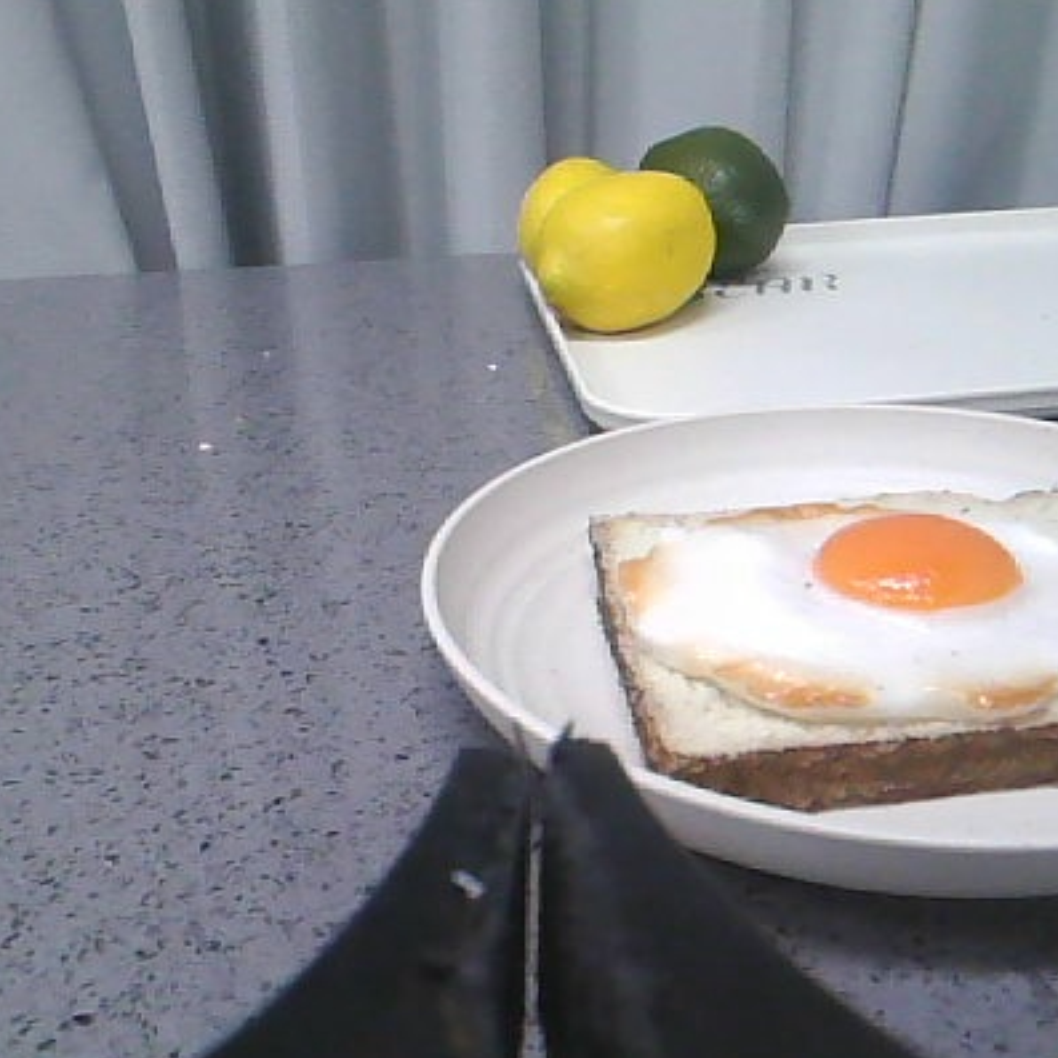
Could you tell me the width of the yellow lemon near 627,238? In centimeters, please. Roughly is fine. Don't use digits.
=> Eight centimetres.
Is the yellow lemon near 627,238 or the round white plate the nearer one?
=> The round white plate.
